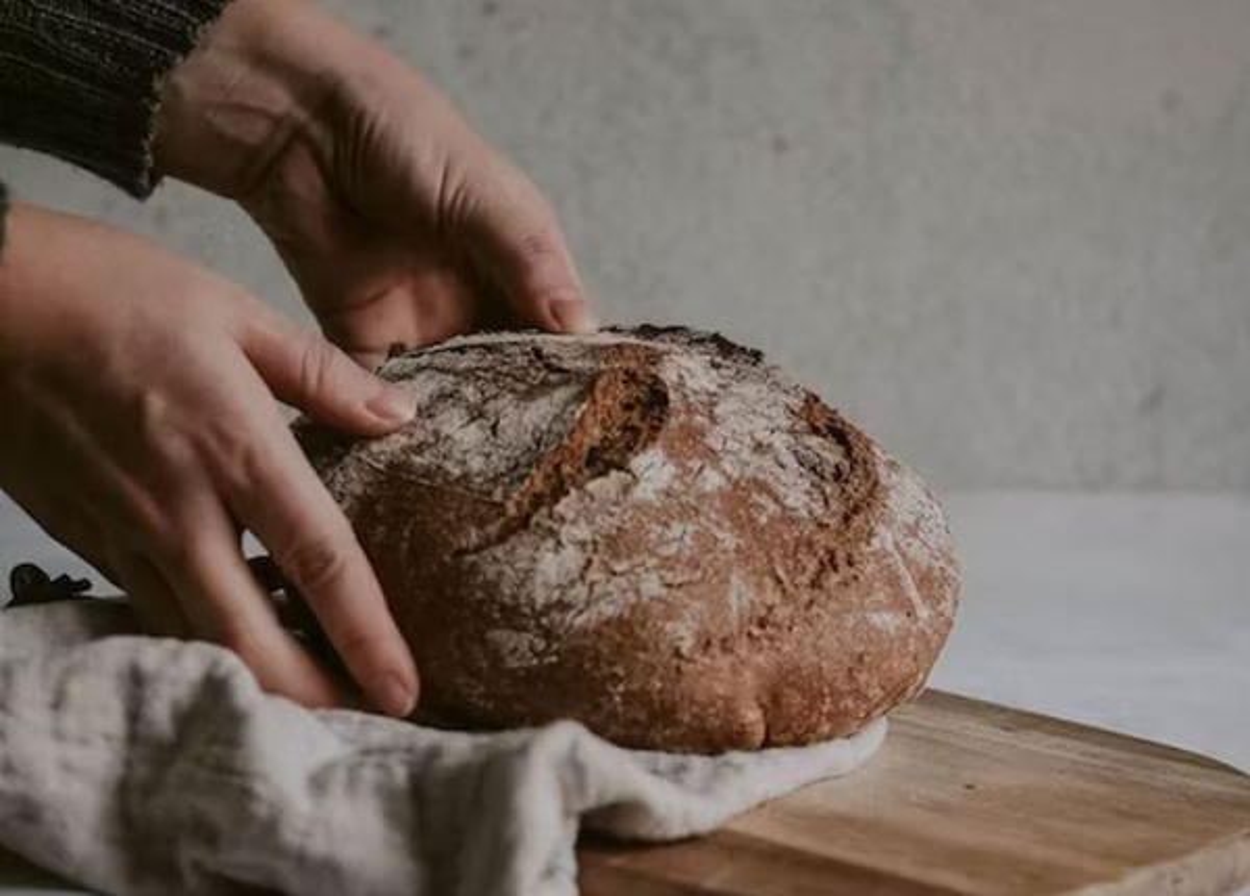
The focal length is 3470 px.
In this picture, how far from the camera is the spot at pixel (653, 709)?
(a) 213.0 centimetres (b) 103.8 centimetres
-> (b)
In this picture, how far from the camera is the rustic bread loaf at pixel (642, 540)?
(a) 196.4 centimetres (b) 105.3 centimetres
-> (b)
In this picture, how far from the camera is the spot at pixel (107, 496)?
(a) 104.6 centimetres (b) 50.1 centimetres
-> (a)
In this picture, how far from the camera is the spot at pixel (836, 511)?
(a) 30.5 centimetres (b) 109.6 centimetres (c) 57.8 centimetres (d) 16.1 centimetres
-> (b)
